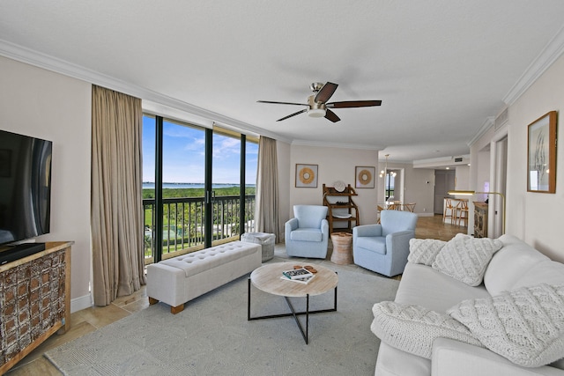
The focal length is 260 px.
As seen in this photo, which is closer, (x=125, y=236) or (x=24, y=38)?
(x=24, y=38)

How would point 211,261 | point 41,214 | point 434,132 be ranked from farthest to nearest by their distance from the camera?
1. point 434,132
2. point 211,261
3. point 41,214

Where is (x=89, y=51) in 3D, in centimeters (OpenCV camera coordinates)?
(-161, -114, 214)

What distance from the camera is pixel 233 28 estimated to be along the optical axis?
1783 mm

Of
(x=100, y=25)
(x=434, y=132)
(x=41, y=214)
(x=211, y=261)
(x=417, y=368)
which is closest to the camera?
(x=417, y=368)

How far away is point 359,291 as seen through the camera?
3078mm

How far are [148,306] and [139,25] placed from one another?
2.53 m

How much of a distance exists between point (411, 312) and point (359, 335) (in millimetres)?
1089

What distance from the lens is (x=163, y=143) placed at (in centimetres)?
379

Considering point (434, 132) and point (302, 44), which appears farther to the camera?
point (434, 132)

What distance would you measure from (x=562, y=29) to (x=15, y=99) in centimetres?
415

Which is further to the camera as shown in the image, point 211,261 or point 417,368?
point 211,261

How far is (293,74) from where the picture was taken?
8.13 feet

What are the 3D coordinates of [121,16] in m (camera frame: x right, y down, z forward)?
(-1.05, -1.12, 1.67)

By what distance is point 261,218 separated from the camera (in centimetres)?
517

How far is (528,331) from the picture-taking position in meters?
0.98

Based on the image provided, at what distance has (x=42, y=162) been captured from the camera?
84.5 inches

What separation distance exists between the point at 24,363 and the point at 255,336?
1623 millimetres

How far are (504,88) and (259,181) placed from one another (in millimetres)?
3848

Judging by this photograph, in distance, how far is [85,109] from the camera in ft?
8.43

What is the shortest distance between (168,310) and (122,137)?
1.94 m

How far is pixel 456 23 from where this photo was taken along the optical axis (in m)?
1.67

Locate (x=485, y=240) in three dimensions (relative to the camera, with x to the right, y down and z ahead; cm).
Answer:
(189, 49, 238)
